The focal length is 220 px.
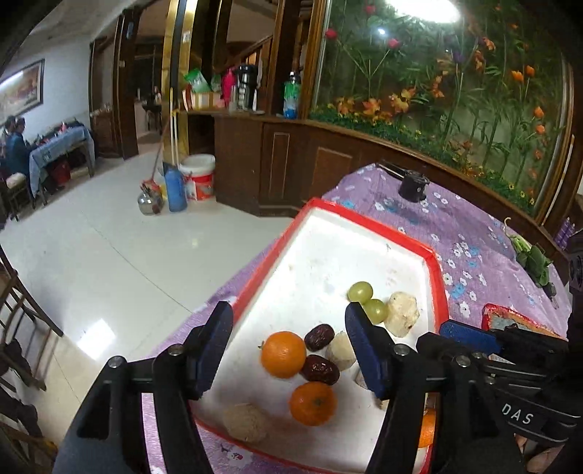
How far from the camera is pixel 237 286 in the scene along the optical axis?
231mm

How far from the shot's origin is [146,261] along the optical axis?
121.0 cm

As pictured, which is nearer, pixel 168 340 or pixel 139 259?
pixel 168 340

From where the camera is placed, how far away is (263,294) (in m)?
0.214

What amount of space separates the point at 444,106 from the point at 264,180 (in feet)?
4.204

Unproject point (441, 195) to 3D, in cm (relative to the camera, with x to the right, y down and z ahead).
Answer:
(44.8, -15.1, 54.0)

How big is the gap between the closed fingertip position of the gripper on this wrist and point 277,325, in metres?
0.070

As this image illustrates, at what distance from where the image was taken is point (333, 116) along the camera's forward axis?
3.956ft

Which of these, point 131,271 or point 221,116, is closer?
point 131,271

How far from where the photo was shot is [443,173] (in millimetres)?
1019

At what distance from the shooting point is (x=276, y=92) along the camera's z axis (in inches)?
47.79

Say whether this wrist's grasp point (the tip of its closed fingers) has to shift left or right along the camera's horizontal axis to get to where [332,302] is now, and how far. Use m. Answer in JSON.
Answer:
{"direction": "right", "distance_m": 0.044}

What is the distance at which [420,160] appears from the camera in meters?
1.054

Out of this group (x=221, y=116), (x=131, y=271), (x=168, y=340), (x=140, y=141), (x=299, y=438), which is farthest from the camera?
(x=140, y=141)

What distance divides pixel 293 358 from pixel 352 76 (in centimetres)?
145.8

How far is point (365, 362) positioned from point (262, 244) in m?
1.405

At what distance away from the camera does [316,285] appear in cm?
23.3

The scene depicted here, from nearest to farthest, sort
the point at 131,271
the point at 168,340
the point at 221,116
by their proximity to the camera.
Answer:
the point at 168,340
the point at 131,271
the point at 221,116

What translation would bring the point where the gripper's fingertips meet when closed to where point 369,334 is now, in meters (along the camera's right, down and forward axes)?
(0.034, 0.002, -0.045)

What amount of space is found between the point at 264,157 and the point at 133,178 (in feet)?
5.782

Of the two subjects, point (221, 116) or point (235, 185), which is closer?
point (221, 116)

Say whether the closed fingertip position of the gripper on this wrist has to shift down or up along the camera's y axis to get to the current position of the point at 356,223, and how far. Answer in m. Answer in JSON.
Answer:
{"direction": "up", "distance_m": 0.068}

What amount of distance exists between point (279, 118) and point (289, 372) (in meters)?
1.411

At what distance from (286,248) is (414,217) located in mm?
310

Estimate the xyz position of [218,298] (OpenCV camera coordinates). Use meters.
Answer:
(-0.072, 0.053, 0.219)

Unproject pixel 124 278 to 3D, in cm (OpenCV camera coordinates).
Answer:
(-99.1, 19.4, 108.4)

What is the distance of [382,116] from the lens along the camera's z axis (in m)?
1.070
